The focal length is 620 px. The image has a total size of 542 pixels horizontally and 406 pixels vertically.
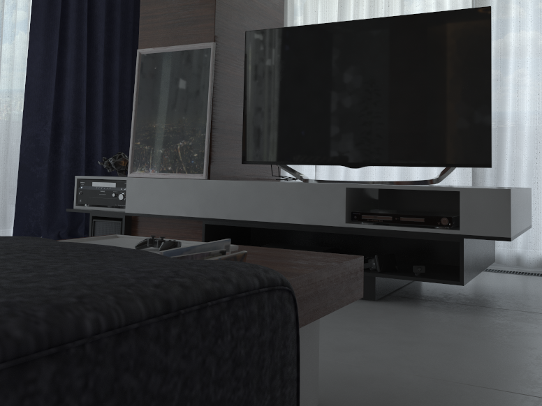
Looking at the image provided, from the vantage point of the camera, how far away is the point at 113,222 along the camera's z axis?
11.0 ft

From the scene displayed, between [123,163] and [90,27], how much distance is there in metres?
1.50

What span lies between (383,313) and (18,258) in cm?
241

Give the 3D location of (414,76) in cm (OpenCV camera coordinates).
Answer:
(65, -58, 277)

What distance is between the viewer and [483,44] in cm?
263

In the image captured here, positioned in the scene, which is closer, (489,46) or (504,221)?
(504,221)

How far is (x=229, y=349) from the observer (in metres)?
0.20

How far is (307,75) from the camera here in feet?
9.89

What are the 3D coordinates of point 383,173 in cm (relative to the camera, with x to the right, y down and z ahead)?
(77, -20, 424)

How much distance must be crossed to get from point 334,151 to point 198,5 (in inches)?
41.3

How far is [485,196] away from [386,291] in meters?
0.68

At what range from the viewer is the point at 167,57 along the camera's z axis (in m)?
3.22

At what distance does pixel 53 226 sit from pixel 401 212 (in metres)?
2.69

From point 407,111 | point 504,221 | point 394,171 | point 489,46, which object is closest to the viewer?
point 504,221

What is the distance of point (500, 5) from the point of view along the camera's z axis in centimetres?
377

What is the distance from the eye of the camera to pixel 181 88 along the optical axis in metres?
3.17

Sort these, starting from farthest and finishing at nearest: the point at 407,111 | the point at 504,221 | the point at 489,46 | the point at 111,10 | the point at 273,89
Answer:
the point at 111,10
the point at 273,89
the point at 407,111
the point at 489,46
the point at 504,221

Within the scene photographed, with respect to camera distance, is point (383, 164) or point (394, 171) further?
point (394, 171)

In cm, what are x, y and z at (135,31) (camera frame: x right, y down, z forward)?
(-115, -144, 506)

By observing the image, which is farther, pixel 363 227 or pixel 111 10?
pixel 111 10

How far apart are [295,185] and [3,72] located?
2.32m

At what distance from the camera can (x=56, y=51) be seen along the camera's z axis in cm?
424

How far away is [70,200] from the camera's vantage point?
14.9ft
